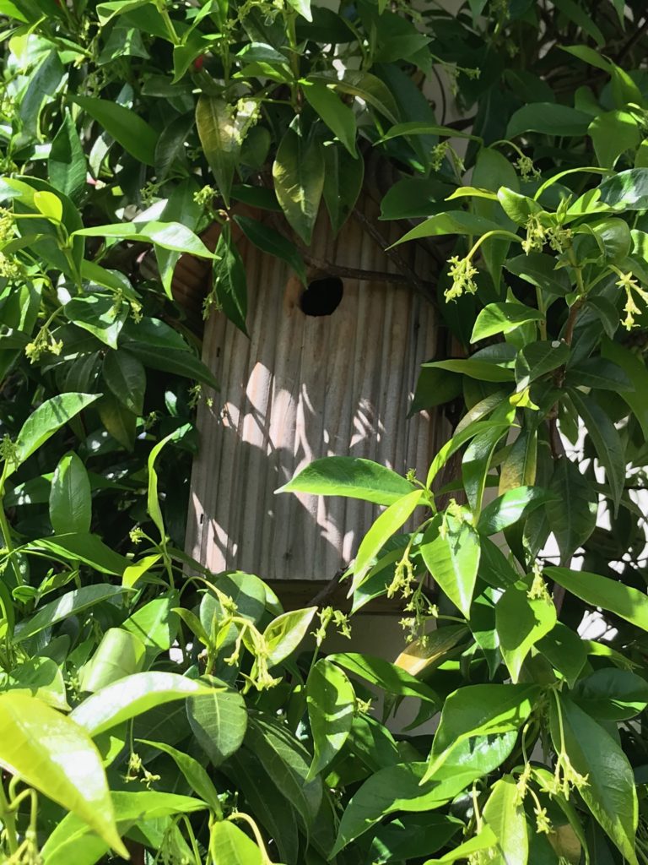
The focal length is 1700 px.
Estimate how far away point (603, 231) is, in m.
0.906
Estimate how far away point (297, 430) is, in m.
1.172
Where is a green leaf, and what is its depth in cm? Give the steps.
Pixel: (134, 698)
Opposite edges: (72, 717), (208, 686)
Size in pixels = sqrt((208 - 72)^2 + (717 - 686)^2) = 139 px
True size ≈ 6.4 cm
Depth = focal length * true size / size in pixels = 1700 * 6.4 / 139 = 78.3 cm
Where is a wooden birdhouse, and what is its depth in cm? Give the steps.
Pixel: (311, 399)
Opposite edges: (245, 569), (376, 206)
Size in pixels = sqrt((376 - 245)^2 + (569 - 206)^2) = 386 px
True size ≈ 26.8 cm
Depth = focal length * true size / size in pixels = 1700 * 26.8 / 386 = 118.0 cm
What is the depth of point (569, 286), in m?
0.957
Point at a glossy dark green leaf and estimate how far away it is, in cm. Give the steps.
Pixel: (393, 798)
Opposite edges: (339, 823), (459, 772)
Size in pixels = sqrt((459 - 339)^2 + (823 - 772)^2) = 130 px
True size ≈ 6.8 cm
Depth = focal length * true size / size in pixels = 1700 * 6.8 / 130 = 88.9 cm
